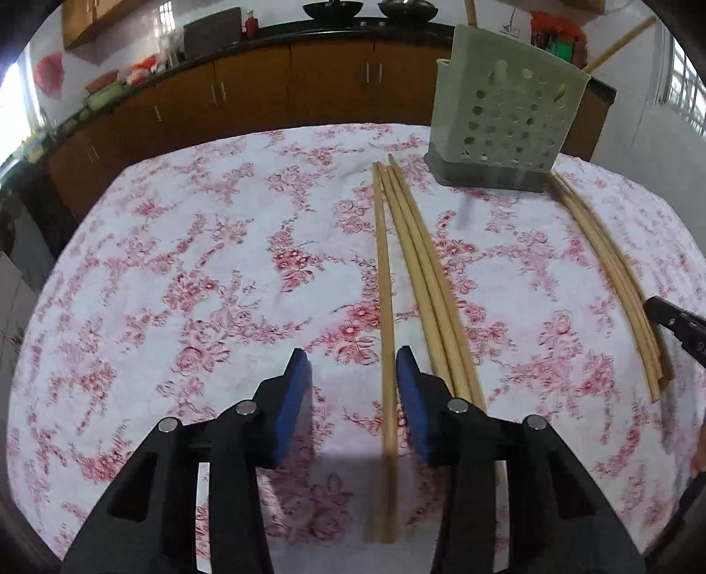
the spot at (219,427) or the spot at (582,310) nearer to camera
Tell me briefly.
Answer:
It looks like the spot at (219,427) is nearer.
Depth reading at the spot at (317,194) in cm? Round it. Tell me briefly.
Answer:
Looks like 21 cm.
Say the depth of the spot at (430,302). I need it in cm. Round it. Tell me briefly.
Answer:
About 14 cm.
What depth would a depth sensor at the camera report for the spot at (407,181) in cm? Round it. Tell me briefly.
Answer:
The camera is 22 cm from the spot at (407,181).
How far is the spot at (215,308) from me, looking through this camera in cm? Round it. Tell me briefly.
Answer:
About 15 cm from the camera.
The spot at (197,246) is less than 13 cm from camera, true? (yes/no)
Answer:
No
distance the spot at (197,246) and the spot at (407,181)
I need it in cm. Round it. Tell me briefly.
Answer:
Just about 18 cm.
